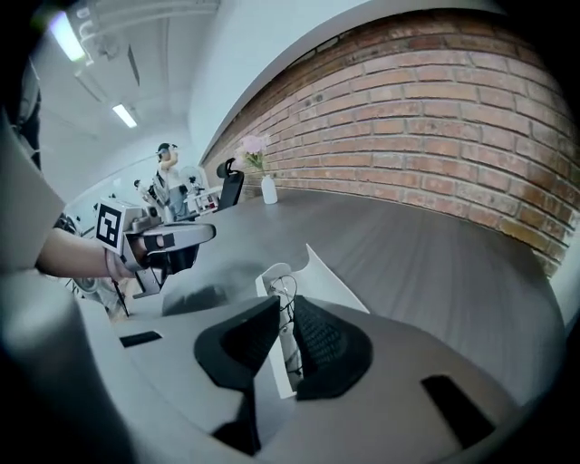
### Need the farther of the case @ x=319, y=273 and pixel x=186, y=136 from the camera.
pixel x=186, y=136

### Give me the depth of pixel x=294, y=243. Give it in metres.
roughly 0.315m

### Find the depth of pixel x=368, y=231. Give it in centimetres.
roughly 30.4cm

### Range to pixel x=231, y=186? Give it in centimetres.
roughly 111.9cm

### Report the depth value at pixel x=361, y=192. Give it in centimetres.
roughly 52.7cm

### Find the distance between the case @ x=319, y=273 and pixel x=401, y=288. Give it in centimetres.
roughly 13.0cm

